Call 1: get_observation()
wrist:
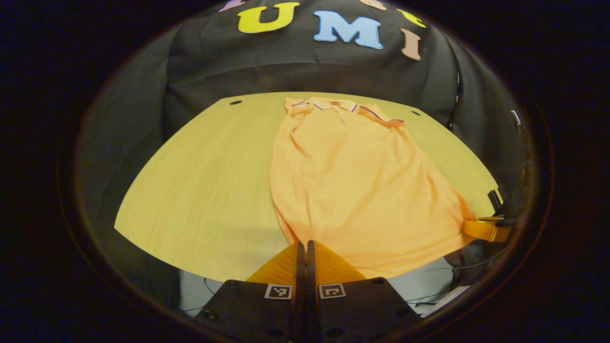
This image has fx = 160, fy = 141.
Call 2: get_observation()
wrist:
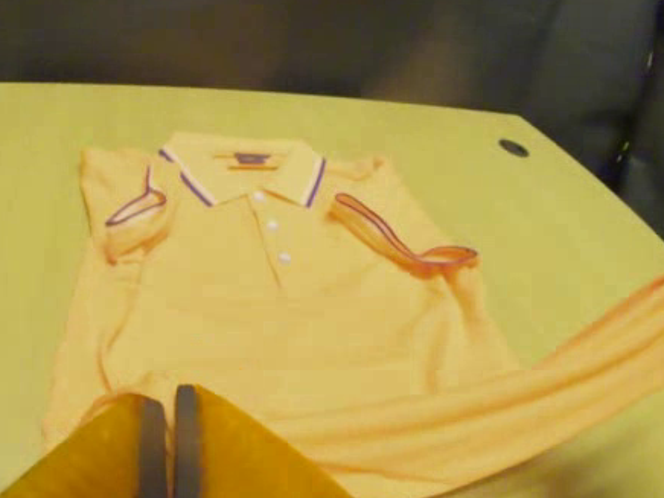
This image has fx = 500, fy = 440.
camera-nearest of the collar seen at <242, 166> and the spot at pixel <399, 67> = collar seen at <242, 166>
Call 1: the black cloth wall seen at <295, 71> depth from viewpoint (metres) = 0.625
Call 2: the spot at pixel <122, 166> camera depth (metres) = 0.462
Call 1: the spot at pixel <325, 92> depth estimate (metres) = 0.712
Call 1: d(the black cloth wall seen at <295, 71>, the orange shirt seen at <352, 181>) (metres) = 0.749
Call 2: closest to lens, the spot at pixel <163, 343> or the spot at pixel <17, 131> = spot at pixel <163, 343>
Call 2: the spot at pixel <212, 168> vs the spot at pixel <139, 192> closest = spot at pixel <139, 192>
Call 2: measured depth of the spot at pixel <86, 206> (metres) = 0.408
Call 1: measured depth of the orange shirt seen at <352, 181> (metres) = 0.230
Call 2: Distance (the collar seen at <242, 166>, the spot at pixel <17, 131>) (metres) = 0.284
